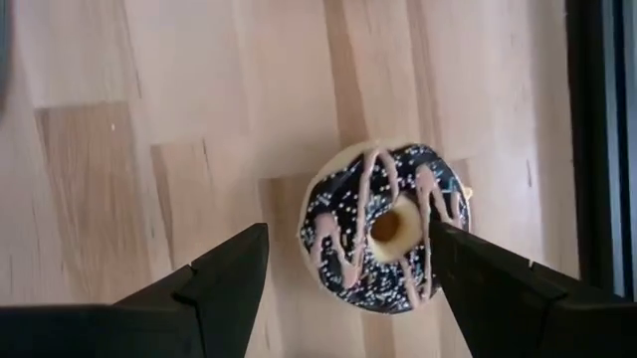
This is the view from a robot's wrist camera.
**How far ahead along the tool axis is the black frame rail located at (597, 140) from the TCP?**
8.2 cm or so.

**In this wrist-cam shot, is the black frame rail located at (597, 140) on the left or the right side of the fingers?**
I'm going with right.

**Going by the picture from the wrist, should the gripper shift up or shift down to point at the black frame rail located at (597, 140)?**
Up, in its own frame.

